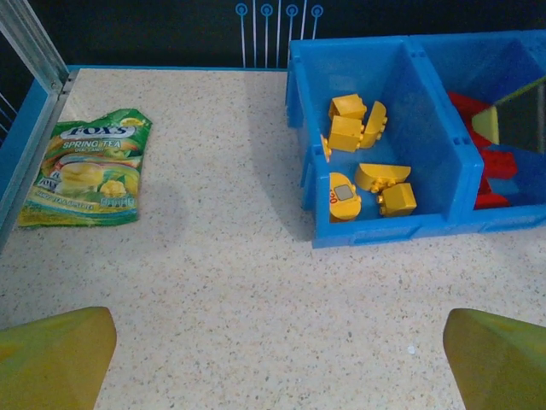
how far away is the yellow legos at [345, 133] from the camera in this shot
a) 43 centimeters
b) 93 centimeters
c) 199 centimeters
a) 43 centimeters
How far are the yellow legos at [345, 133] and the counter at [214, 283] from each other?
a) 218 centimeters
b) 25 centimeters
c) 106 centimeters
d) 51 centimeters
b) 25 centimeters
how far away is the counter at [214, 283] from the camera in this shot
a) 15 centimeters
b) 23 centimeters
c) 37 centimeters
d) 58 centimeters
c) 37 centimeters
